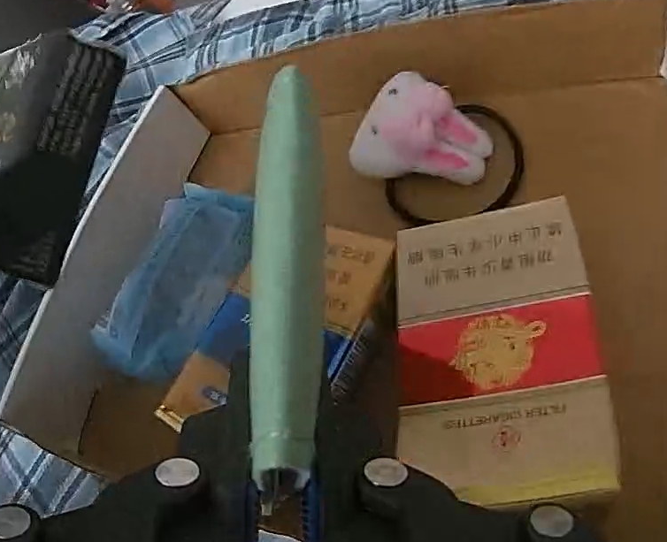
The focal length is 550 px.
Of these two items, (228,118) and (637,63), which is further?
(228,118)

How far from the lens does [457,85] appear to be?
0.213m

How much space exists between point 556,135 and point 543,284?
0.079 m

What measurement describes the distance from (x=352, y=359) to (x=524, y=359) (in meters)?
0.052

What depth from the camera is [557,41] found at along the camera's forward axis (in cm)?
18.3

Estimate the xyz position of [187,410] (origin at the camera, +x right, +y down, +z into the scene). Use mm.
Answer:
(-47, 46, 169)

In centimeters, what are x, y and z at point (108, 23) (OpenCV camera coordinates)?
(-17.3, -19.3, 36.7)

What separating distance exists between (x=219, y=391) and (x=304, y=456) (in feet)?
0.316

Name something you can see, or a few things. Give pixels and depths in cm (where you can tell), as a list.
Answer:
- blue tissue pack (175, 282): 19.5 cm
- black hair band (509, 177)
- white plush rabbit (416, 135): 18.7 cm

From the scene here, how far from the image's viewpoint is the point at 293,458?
0.077 m

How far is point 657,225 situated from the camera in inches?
6.15

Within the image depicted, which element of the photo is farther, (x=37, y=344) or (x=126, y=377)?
(x=126, y=377)

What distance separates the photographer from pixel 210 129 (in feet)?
0.897

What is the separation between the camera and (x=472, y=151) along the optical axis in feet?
0.627

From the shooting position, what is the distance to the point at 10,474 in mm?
214

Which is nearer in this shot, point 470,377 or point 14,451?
point 470,377

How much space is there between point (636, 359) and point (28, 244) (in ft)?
0.542

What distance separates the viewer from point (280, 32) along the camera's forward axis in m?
0.310
